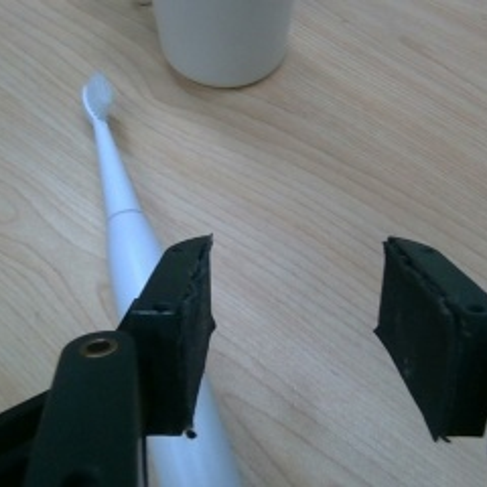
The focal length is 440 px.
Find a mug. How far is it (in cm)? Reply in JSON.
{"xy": [222, 35], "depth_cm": 20.9}
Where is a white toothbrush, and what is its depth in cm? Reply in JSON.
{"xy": [195, 461], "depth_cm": 14.5}
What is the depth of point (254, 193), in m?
0.208
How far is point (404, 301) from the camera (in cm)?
8.7
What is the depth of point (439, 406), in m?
0.073
